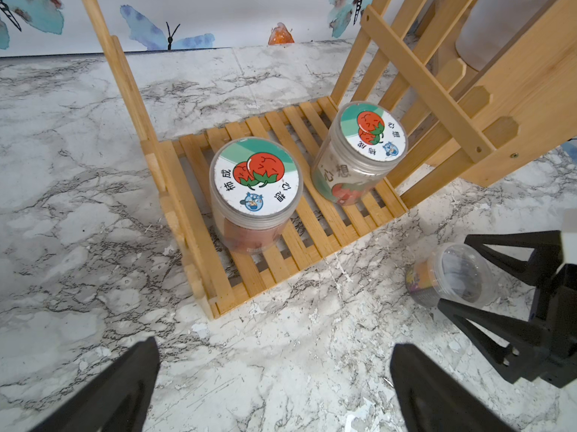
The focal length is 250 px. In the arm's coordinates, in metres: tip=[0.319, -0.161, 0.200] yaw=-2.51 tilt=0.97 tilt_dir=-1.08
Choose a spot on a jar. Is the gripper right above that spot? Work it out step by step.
Jar: at (256, 177)
Going straight down, the gripper lands at: (238, 354)
Offset right in the picture ≈ 0.001 m
Offset up in the picture ≈ 0.128 m
Picture right, in the arm's axes = (cos(yaw), sin(yaw)) = (cos(-2.51), sin(-2.51)) = (-0.807, -0.590)
Picture up, in the arm's axes = (-sin(yaw), cos(yaw)) = (0.590, -0.807)
Move = offset right × picture right + offset up × picture up = 0.001 × (-0.807, -0.590) + 0.128 × (0.590, -0.807) = (0.075, -0.104) m
New position = tip + move = (0.319, -0.161) + (0.075, -0.104) = (0.394, -0.265) m
Length of the move = √(0.075² + (-0.104)²) = 0.128 m
Lined up (within 0.02 m)? 0.128 ≥ 0.02, so no
